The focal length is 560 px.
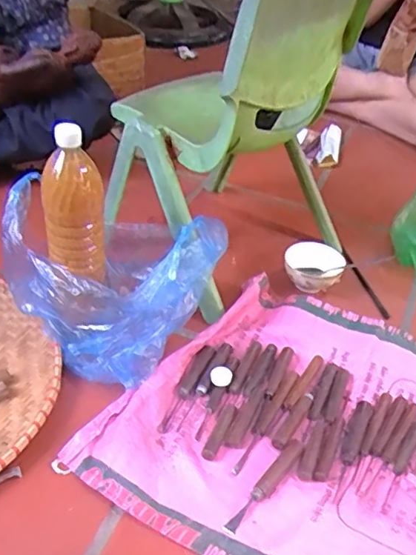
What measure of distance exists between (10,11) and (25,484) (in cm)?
101.8

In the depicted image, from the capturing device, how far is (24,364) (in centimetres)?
82.2

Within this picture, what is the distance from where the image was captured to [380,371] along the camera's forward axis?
2.866ft

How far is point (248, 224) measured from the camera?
3.724 feet

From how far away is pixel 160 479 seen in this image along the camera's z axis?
0.684m

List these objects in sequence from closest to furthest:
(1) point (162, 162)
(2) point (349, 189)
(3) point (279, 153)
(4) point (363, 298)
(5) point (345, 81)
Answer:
(1) point (162, 162), (4) point (363, 298), (3) point (279, 153), (2) point (349, 189), (5) point (345, 81)

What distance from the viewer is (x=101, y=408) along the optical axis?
2.513 ft

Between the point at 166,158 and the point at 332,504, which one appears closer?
the point at 332,504

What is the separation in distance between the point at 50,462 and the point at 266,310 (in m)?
0.464

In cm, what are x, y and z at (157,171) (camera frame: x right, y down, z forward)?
(-8.0, -16.1, 91.7)

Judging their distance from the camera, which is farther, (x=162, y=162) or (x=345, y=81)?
(x=345, y=81)

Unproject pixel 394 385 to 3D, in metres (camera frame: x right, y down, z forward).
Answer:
(0.290, 0.170, 0.858)

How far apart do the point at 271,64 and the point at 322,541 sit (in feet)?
2.068

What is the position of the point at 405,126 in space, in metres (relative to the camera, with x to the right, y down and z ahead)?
(0.514, -0.382, 1.562)

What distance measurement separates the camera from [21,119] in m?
1.158

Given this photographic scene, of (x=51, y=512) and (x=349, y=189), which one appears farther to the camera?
(x=349, y=189)

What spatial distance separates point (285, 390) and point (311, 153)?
84.9 centimetres

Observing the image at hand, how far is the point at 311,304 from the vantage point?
961 mm

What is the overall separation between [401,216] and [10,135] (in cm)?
79.2

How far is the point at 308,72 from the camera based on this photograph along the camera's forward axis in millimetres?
892

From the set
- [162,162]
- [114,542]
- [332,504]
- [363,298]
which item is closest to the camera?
[114,542]

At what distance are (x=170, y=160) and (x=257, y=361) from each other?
34.4 centimetres

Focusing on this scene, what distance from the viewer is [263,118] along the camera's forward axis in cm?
93.8
